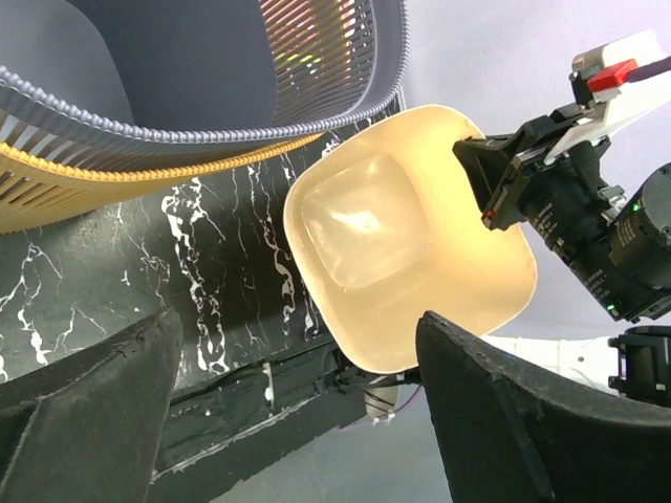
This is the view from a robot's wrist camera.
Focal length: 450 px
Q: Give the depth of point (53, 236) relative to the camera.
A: The depth is 41.1 cm.
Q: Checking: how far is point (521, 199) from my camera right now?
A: The camera is 35.1 cm from point (521, 199).
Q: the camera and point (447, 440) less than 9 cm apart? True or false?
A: false
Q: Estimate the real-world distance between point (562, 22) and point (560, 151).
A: The distance is about 57.1 cm.
